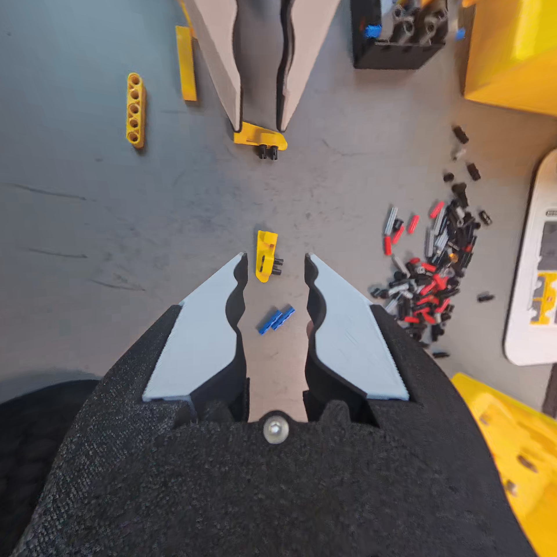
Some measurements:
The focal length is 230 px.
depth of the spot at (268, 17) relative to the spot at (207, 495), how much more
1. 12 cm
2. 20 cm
1
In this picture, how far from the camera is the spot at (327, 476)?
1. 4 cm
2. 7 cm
1
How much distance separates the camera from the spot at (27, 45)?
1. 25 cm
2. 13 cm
2
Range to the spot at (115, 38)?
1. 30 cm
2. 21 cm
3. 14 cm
3
